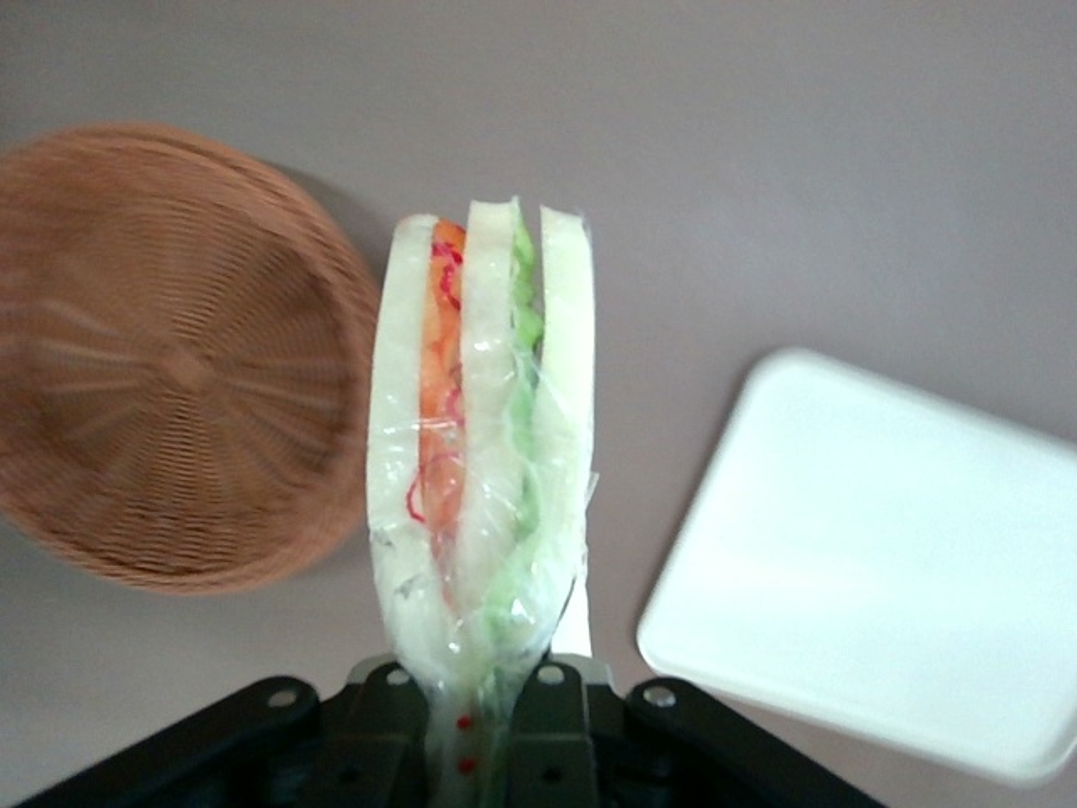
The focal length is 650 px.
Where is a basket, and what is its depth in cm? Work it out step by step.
Position in the image: (170, 354)
Edge pixels: (189, 133), (189, 593)
Apparent size = 593 - 133 = 460 px
True size ≈ 28.7 cm
Distance = focal length × true size / apparent size = 650 × 28.7 / 460 = 40.6 cm
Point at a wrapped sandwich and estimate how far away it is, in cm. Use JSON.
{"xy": [485, 489], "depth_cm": 11.9}
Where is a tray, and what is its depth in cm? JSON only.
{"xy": [875, 556], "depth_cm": 49.2}
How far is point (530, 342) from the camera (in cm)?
13.0
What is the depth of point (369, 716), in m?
0.104
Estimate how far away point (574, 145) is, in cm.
41.2
